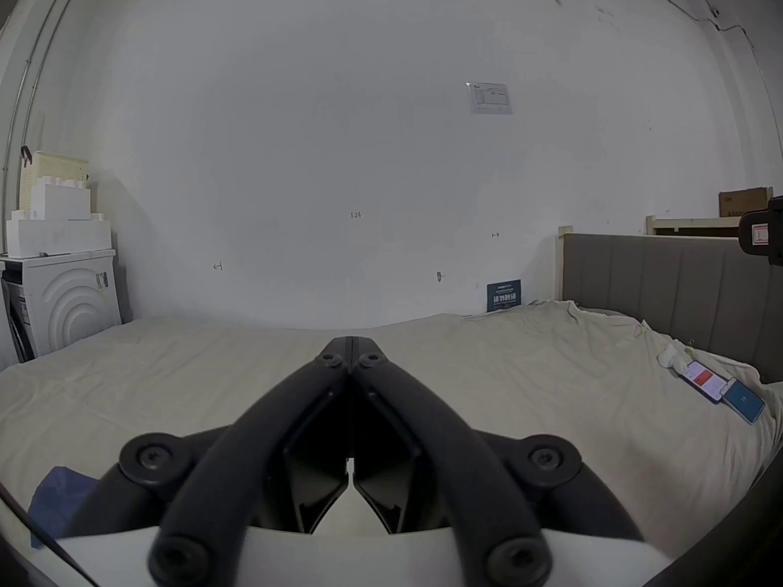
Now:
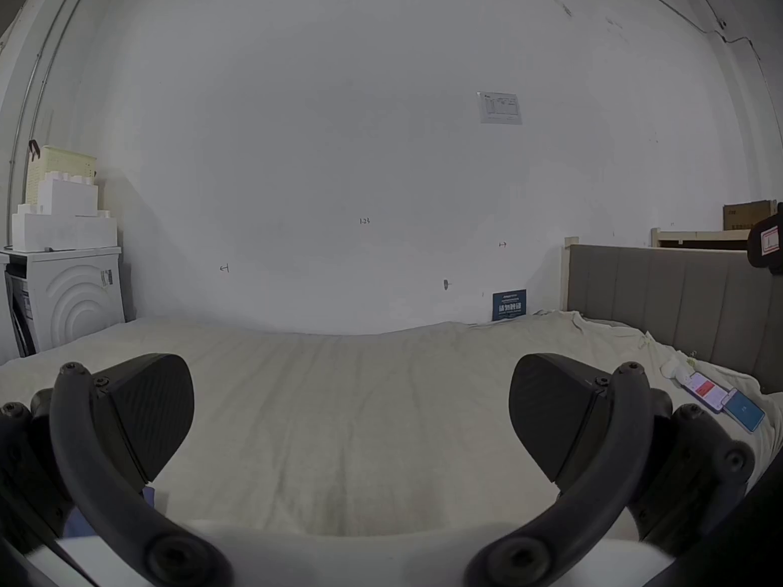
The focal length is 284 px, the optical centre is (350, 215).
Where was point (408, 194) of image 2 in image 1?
[399, 186]
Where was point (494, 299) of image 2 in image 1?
[488, 290]
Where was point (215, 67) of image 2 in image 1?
[203, 66]
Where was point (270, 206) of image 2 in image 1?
[261, 203]
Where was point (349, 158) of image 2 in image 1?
[339, 152]
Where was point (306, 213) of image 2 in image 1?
[297, 209]
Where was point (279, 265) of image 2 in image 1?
[271, 261]
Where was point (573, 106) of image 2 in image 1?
[564, 95]
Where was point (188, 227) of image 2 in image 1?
[180, 227]
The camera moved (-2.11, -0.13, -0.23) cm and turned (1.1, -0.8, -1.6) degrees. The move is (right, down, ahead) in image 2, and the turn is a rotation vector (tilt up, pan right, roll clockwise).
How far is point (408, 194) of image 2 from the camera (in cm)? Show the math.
Same point in image 1: (399, 186)
Lens distortion: small
Corrected for the turn = (399, 186) rotated by (-1.1, 0.8, 1.6) degrees = (404, 193)
Shift in x = 404 − 408 = -4 px, too small to triangulate
Depth ≈ 117.7 cm
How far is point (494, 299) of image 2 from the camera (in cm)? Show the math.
Same point in image 1: (488, 290)
Lens distortion: too large to triangulate
Depth ≈ 112.4 cm
